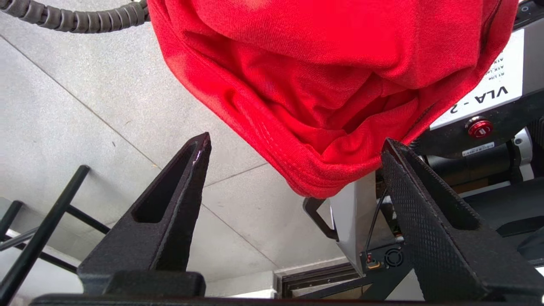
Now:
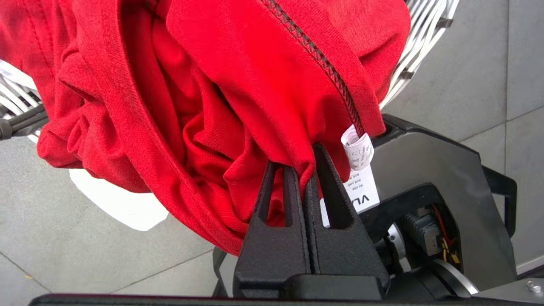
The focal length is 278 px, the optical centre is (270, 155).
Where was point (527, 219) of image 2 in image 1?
out of view
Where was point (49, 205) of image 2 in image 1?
[160, 106]
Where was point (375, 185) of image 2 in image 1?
[522, 75]
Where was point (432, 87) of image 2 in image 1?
out of view
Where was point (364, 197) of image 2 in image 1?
[501, 89]
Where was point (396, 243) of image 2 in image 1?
[522, 148]
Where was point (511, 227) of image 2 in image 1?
out of view
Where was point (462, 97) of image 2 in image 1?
out of view
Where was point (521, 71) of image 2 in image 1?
out of view
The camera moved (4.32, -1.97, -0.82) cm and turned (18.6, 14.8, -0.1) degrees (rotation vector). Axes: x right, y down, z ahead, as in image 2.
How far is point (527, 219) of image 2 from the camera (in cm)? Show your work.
Match in image 1: out of view, so can't triangulate
Depth by eye ≈ 84.1 cm
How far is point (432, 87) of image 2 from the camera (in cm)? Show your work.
Match in image 1: out of view, so can't triangulate
Depth by eye ≈ 60.3 cm
